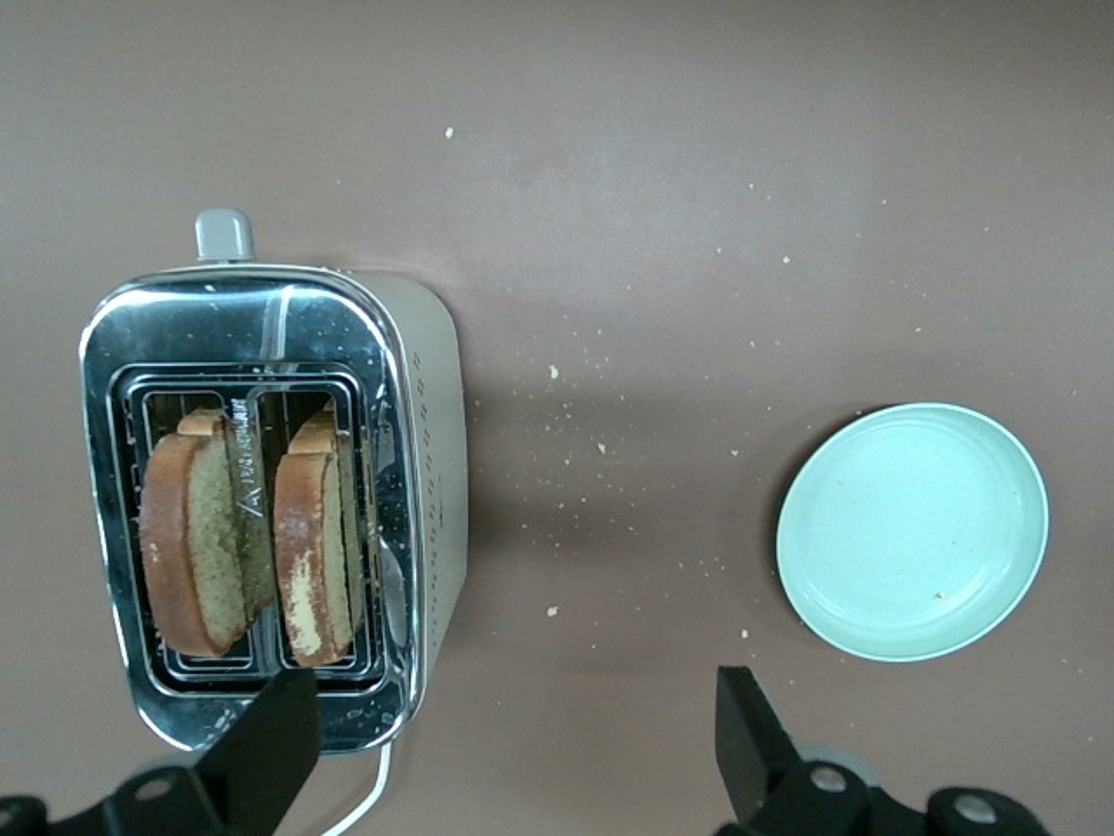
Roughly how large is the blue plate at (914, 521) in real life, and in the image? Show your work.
True span ≈ 19.8 cm
Opposite edges: (778, 532), (1046, 532)
Span in the image = 1046 - 778 = 268 px
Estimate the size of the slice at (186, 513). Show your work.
True span ≈ 9.7 cm
Opposite edges: (177, 429), (201, 654)
Span in the image = √((201 - 177)² + (654 - 429)²) = 226 px
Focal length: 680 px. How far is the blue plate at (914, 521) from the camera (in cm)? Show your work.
Depth = focal length × true span / span in the image = 680 × 19.8 / 268 = 50.2 cm
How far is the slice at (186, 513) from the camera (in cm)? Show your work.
Depth = focal length × true span / span in the image = 680 × 9.7 / 226 = 29.2 cm
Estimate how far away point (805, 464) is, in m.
0.501
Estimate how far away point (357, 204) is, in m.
0.465
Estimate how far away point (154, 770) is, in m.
0.104
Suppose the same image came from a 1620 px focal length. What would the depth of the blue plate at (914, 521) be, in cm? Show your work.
Depth = focal length × true span / span in the image = 1620 × 19.8 / 268 = 119.7 cm
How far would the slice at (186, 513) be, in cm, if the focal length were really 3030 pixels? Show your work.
Depth = focal length × true span / span in the image = 3030 × 9.7 / 226 = 130.0 cm
